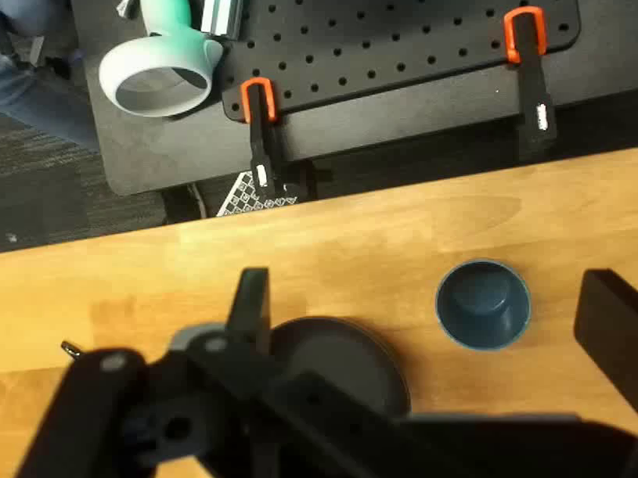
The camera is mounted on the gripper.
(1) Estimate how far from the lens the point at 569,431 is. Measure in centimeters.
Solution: 9.4 cm
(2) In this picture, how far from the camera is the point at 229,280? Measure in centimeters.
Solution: 63.0 cm
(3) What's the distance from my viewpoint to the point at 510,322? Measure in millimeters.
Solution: 510 mm
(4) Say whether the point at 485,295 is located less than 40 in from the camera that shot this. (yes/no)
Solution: yes
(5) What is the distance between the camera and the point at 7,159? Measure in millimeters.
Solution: 1583 mm
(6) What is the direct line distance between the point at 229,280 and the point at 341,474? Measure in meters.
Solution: 0.561 m
